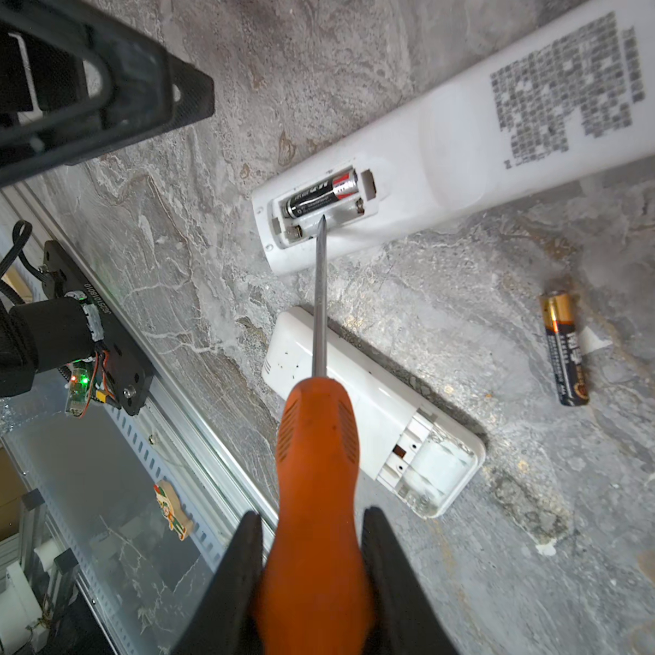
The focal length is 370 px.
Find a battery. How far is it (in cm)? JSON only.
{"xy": [557, 310], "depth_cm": 14.1}
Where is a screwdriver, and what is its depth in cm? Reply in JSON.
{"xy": [314, 596], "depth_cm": 6.3}
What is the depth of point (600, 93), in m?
0.116
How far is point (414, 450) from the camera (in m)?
0.183
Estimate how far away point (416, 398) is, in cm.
18.4
